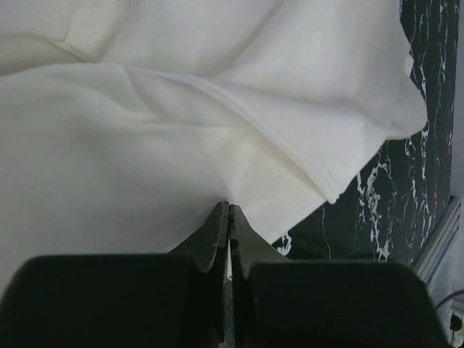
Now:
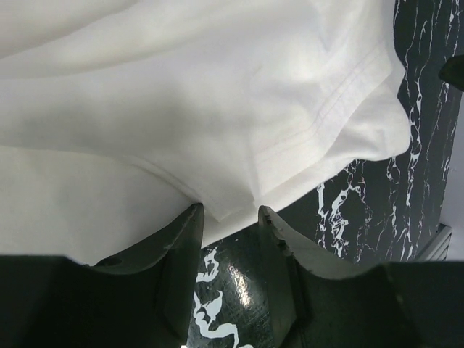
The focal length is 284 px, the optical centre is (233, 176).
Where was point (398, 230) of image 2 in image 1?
[418, 202]
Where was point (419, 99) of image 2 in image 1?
[423, 82]
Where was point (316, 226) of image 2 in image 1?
[357, 201]
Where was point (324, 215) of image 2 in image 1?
[362, 191]
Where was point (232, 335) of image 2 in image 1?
hidden
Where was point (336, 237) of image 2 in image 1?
[372, 211]
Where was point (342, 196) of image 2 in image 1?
[374, 173]
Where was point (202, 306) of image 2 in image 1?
hidden
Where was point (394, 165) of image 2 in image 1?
[410, 143]
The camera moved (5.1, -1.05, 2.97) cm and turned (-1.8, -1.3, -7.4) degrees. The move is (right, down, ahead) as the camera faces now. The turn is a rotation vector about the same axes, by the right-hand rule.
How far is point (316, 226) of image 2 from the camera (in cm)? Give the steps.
In image 1: (357, 201)
Lens distortion: small
Corrected for the turn = (357, 201) rotated by (1.8, 1.3, 7.4) degrees = (361, 209)
Disparity in x = 361 - 316 = 45 px
Pixels from centre = 361 - 233 = 128 px
Depth = (focal length * move right - pixels from centre * move ahead) / disparity = (284 * 5.1 - 128 * 2.97) / 45 = (1448.4 - 380.16) / 45 = 1068.24 / 45 = 23.7 cm
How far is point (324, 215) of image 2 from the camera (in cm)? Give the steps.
In image 1: (362, 191)
Lens distortion: small
Corrected for the turn = (362, 191) rotated by (1.8, 1.3, 7.4) degrees = (367, 199)
Disparity in x = 367 - 324 = 43 px
Pixels from centre = 367 - 233 = 134 px
Depth = (focal length * move right - pixels from centre * move ahead) / disparity = (284 * 5.1 - 134 * 2.97) / 43 = (1448.4 - 397.98) / 43 = 1050.42 / 43 = 24.4 cm
